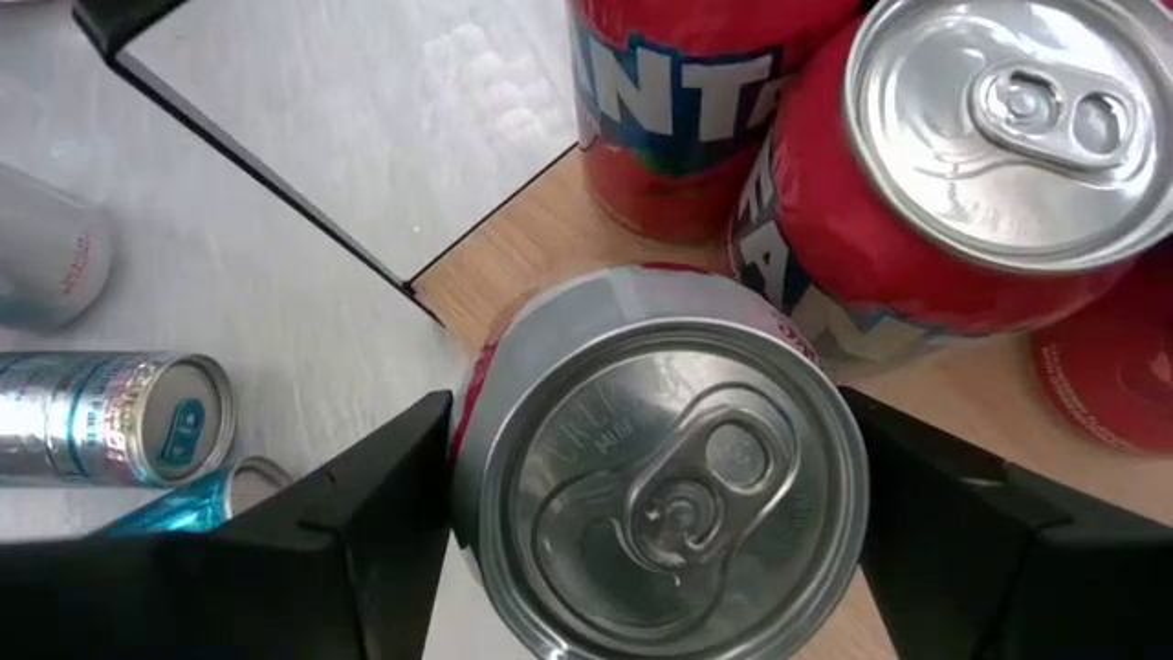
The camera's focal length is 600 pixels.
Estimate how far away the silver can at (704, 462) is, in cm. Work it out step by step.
Actual size ≈ 5.8 cm
Edges: (453, 462), (866, 462)
Size in the image = 866 − 453 = 413 px
Depth = focal length × actual size / size in the image = 600 × 5.8 / 413 = 8.4 cm
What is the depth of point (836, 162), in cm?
9.8
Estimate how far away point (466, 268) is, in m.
0.22
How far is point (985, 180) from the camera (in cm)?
9.0
